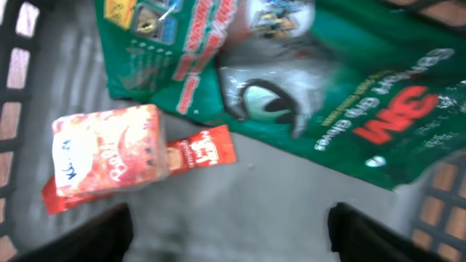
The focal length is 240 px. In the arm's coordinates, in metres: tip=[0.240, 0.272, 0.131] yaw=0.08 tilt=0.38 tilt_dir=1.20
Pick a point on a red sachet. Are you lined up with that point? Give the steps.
Red sachet: pixel (207, 148)
Where the gripper would land: (211, 159)
Gap right in the image ≈ -0.002 m
Gap up in the image ≈ 0.008 m
Image right, in the arm's axes = (cos(yaw), sin(yaw)) = (cos(0.08), sin(0.08)) = (0.997, 0.080)
Image up, in the arm's axes = (-sin(yaw), cos(yaw)) = (-0.080, 0.997)
Move = gap right × image right + gap up × image up = -0.002 × (0.997, 0.080) + 0.008 × (-0.080, 0.997) = (-0.003, 0.008) m
Target = tip + move = (0.240, 0.272) + (-0.003, 0.008) = (0.237, 0.280) m
Length of the move = √((-0.003)² + 0.008²) = 0.009 m
Lined up (within 0.02 m)? 0.009 < 0.02, so yes
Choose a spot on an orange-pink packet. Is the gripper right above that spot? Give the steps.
Orange-pink packet: pixel (109, 157)
Where the gripper would land: (211, 159)
Gap right in the image ≈ -0.071 m
Gap up in the image ≈ 0.009 m
Image right, in the arm's axes = (cos(yaw), sin(yaw)) = (cos(0.08), sin(0.08)) = (0.997, 0.080)
Image up, in the arm's axes = (-sin(yaw), cos(yaw)) = (-0.080, 0.997)
Move = gap right × image right + gap up × image up = -0.071 × (0.997, 0.080) + 0.009 × (-0.080, 0.997) = (-0.072, 0.003) m
Target = tip + move = (0.240, 0.272) + (-0.072, 0.003) = (0.168, 0.275) m
Length of the move = √((-0.072)² + 0.003²) = 0.072 m
Lined up (within 0.02 m)? 0.072 ≥ 0.02, so no
